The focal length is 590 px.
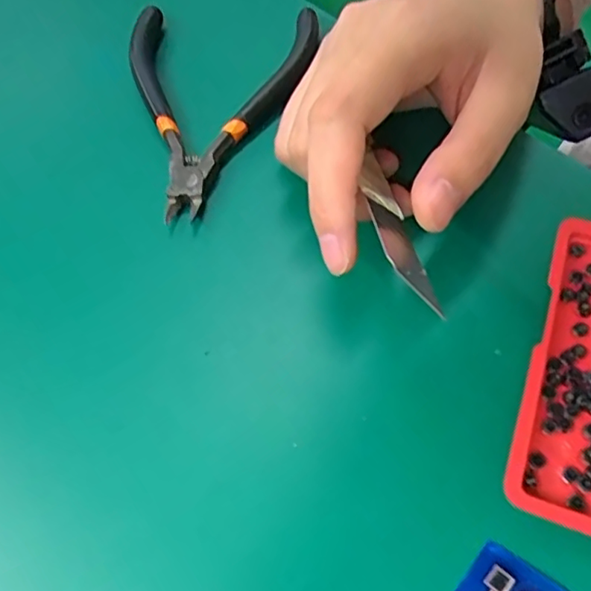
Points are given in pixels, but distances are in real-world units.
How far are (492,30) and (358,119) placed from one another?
6.0 cm

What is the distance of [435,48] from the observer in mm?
176

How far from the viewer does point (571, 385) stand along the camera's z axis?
181 mm

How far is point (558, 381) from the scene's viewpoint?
183mm

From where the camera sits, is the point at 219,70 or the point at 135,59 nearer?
the point at 135,59

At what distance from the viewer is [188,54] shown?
28.3cm

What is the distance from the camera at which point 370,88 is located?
0.550ft

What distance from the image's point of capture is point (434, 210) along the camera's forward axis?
0.176m

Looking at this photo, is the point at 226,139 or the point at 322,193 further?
the point at 226,139

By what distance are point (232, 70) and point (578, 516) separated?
260 millimetres

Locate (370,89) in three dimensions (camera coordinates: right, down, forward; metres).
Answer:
(0.021, -0.058, 0.168)

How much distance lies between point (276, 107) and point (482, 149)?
0.097m

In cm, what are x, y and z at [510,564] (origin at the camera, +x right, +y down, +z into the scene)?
(5.8, 7.2, 16.0)

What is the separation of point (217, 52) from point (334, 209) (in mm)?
174

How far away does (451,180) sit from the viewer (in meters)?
0.177

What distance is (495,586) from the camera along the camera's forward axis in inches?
6.13

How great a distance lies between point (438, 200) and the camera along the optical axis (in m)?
0.176

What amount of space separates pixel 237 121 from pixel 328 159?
0.078 m

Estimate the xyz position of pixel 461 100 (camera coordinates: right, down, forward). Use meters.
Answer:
(0.055, -0.065, 0.197)

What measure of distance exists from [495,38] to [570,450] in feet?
0.422

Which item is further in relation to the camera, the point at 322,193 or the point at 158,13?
the point at 158,13

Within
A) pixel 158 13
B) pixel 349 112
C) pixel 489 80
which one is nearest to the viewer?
pixel 349 112

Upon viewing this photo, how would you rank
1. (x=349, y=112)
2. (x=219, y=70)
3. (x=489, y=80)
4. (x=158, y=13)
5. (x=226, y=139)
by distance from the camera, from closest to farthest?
(x=349, y=112) → (x=489, y=80) → (x=226, y=139) → (x=158, y=13) → (x=219, y=70)
